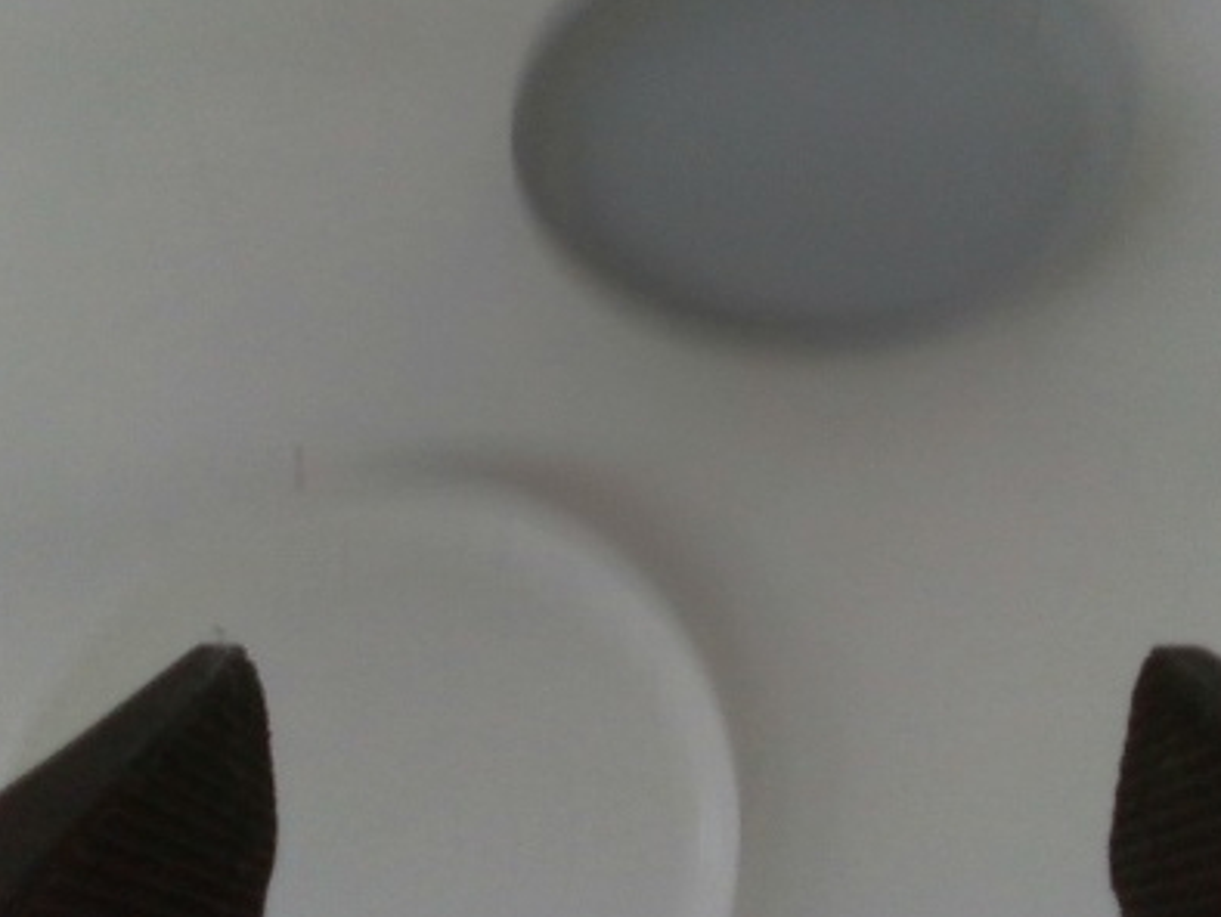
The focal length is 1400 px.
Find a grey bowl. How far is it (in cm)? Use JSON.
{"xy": [819, 119], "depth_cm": 43.8}
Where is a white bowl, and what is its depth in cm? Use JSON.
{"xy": [478, 735], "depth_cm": 35.7}
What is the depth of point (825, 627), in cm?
35.8
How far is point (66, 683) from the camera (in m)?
0.38
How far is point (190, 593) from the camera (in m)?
0.39
